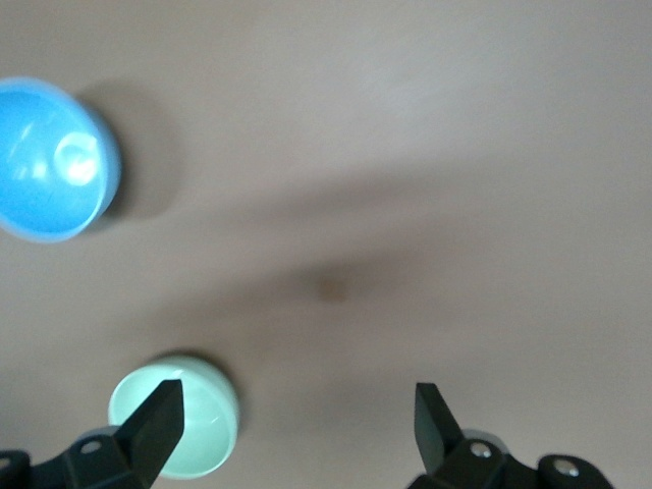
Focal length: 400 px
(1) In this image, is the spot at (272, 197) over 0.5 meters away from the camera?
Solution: no
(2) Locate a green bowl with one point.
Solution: (195, 434)
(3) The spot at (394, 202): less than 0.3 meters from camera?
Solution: no
